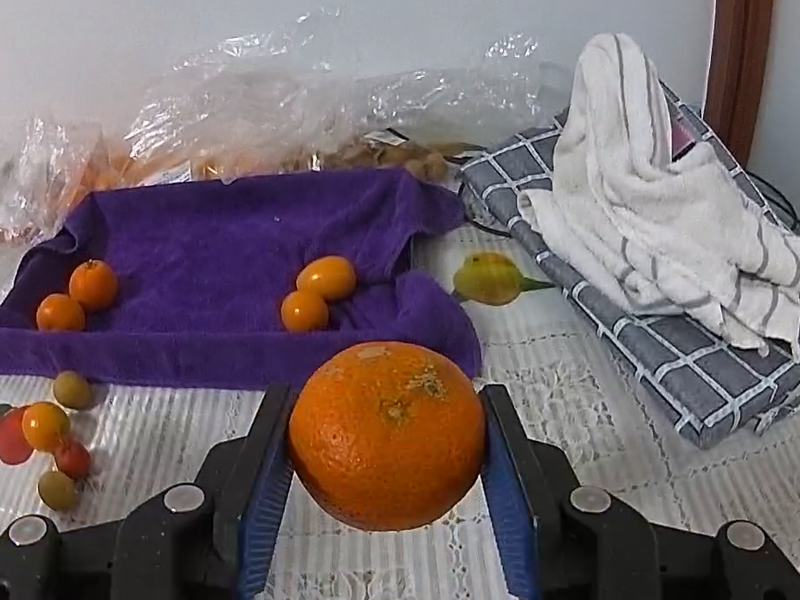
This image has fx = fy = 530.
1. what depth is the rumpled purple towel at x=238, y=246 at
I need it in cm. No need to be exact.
The depth is 45 cm.
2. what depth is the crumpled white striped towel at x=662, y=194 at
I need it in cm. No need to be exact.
The depth is 31 cm.
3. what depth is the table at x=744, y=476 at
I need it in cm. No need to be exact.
The depth is 23 cm.
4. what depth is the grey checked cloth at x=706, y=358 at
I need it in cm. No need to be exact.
The depth is 28 cm.
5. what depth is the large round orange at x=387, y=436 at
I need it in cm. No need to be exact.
The depth is 9 cm.
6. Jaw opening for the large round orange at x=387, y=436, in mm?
I'd put it at 39 mm.
